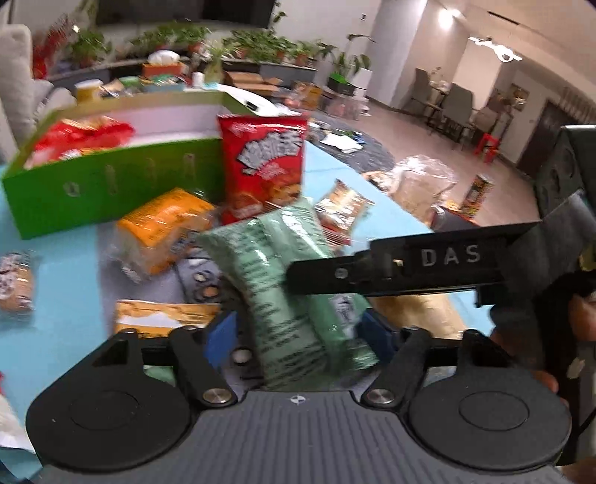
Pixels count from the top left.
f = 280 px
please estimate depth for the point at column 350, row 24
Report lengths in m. 2.42 m.
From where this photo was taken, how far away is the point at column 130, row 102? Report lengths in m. 0.30 m.
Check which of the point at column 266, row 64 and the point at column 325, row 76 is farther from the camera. The point at column 325, row 76.
